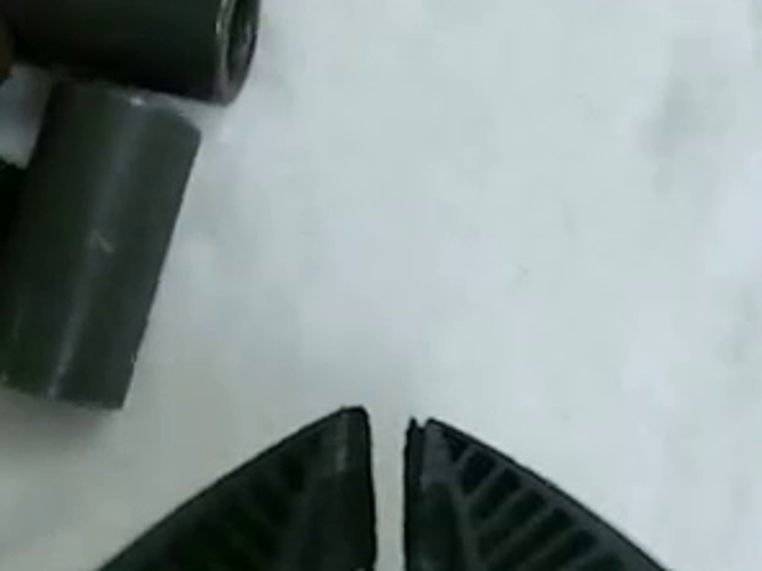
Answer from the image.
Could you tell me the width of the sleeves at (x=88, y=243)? 1.7cm
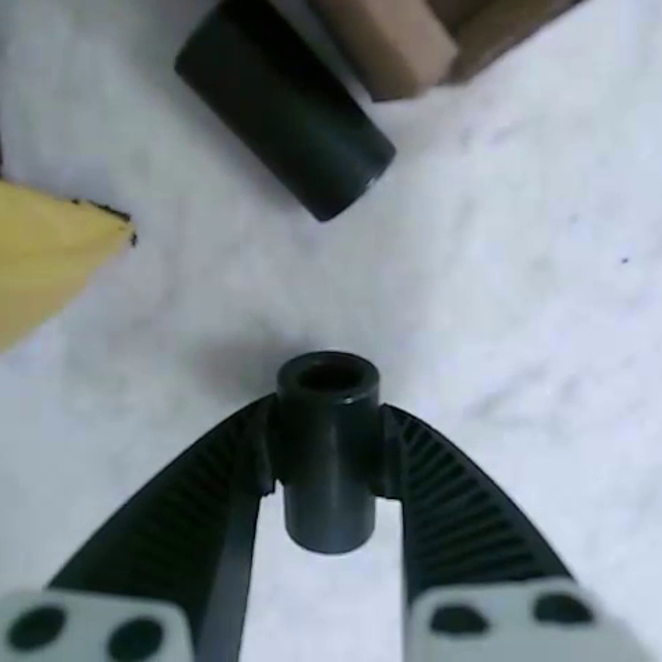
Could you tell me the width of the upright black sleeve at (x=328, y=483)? 1.8cm
